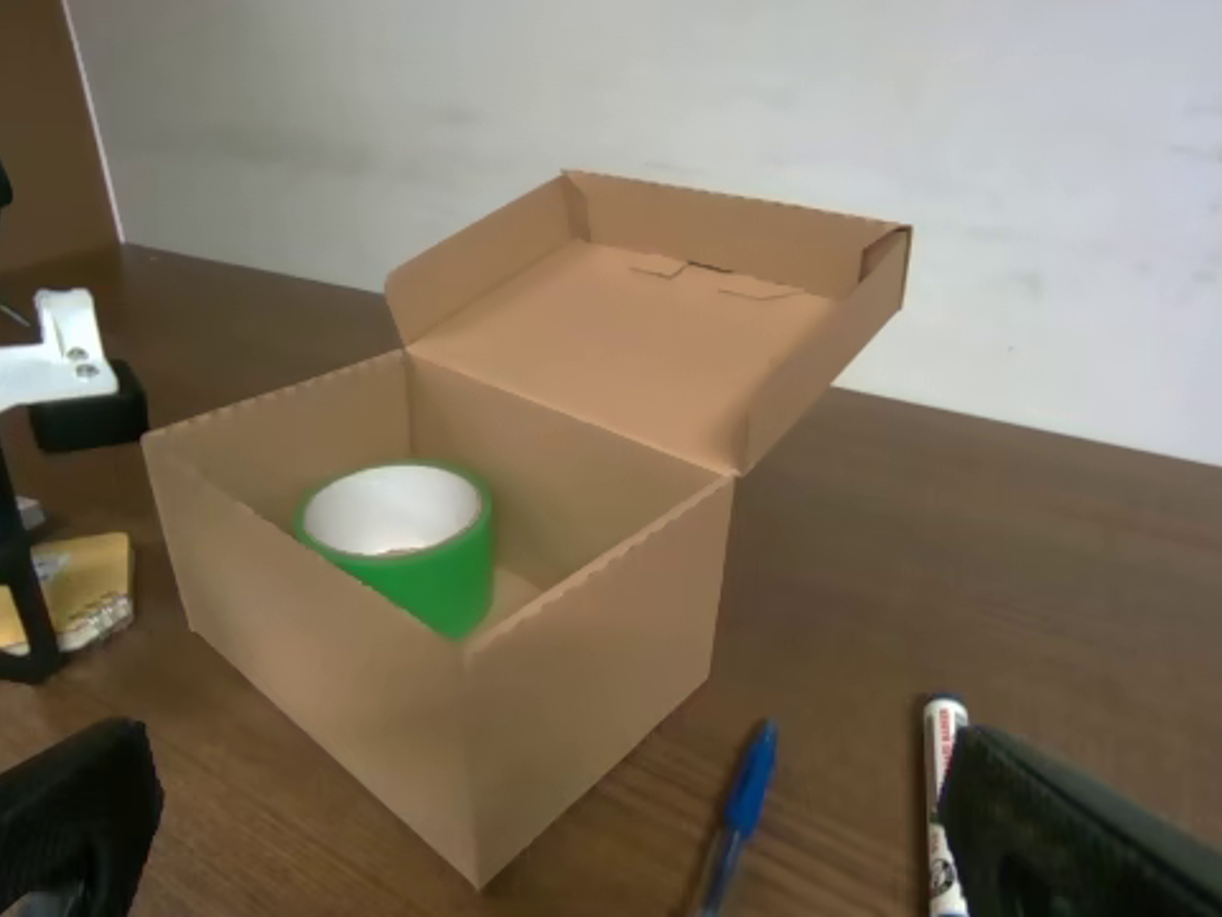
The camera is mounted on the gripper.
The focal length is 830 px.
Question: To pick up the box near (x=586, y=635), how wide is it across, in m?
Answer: About 0.316 m.

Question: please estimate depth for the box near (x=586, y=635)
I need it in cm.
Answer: It's about 26.1 cm away.

